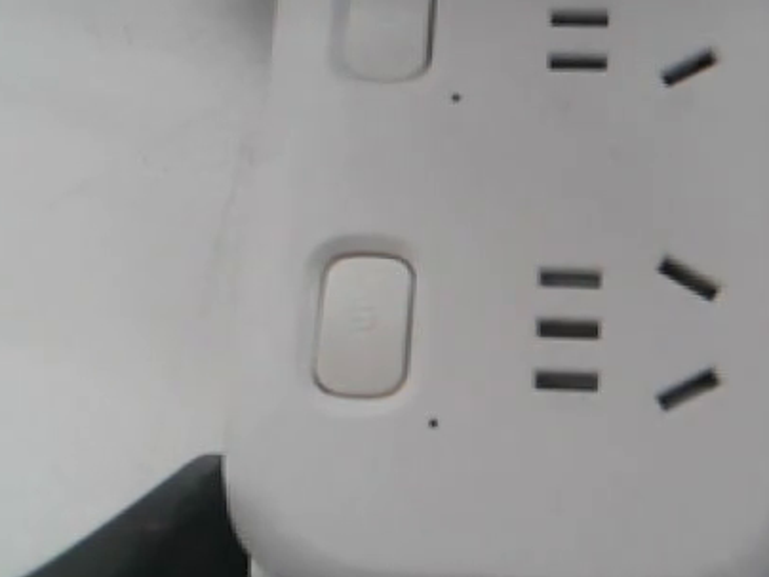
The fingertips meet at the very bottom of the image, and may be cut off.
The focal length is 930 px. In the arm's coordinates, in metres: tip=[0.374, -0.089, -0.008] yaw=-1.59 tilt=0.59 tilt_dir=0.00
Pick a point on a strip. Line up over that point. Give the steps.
Strip: pixel (516, 465)
Where the gripper would land: (525, 558)
Offset right in the image ≈ -0.001 m
Offset up in the image ≈ 0.010 m
Image right, in the arm's axes = (cos(yaw), sin(yaw)) = (cos(-1.59), sin(-1.59)) = (-0.019, -1.000)
Image up, in the arm's axes = (-sin(yaw), cos(yaw)) = (1.000, -0.019)
Move = offset right × image right + offset up × image up = -0.001 × (-0.019, -1.000) + 0.010 × (1.000, -0.019) = (0.010, 0.001) m
Goal = tip + move = (0.374, -0.089) + (0.010, 0.001) = (0.384, -0.088) m
Distance to move = √(0.010² + 0.001²) = 0.010 m
Lined up to begin with (within 0.02 m)? 0.010 < 0.02, so yes
